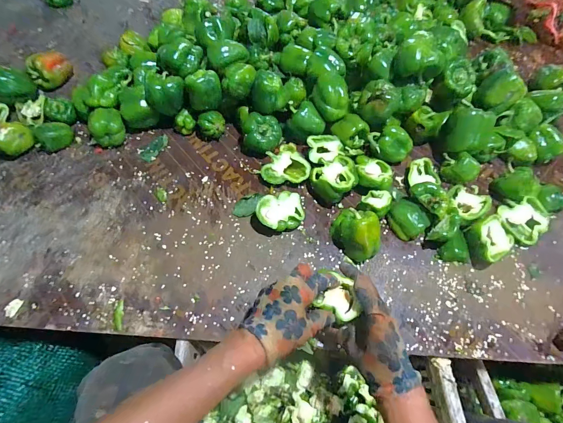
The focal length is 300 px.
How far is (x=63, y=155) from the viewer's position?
561mm

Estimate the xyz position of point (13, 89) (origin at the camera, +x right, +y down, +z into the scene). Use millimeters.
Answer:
(-501, -228, 568)

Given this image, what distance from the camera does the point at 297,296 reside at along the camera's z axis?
1.155ft

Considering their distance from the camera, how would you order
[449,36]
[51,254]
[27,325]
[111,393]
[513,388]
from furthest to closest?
[449,36], [513,388], [51,254], [27,325], [111,393]

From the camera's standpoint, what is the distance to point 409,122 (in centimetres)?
61.5

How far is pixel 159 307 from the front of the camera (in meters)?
0.461

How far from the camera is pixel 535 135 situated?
1.907 feet

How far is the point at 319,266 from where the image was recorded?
1.649ft

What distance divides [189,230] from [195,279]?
88mm

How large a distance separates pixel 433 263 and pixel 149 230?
0.483 m

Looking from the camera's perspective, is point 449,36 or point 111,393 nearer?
point 111,393

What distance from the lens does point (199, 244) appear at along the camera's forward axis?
51.1 cm

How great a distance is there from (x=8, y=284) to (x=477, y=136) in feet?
2.618

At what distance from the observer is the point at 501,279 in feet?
1.643

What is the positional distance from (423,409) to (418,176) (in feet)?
1.248

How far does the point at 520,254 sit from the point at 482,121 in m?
0.237

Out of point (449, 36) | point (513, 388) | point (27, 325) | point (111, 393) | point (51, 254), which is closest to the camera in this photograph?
point (111, 393)

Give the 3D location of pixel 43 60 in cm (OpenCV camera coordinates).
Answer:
(-46.4, -29.5, 59.4)

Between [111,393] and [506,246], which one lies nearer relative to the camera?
[111,393]

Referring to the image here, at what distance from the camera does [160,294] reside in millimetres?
472

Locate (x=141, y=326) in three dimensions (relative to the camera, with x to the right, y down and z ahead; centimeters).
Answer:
(-20.6, 16.9, 44.6)

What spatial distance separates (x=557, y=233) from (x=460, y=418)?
36.3cm

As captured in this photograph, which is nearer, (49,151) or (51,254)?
(51,254)
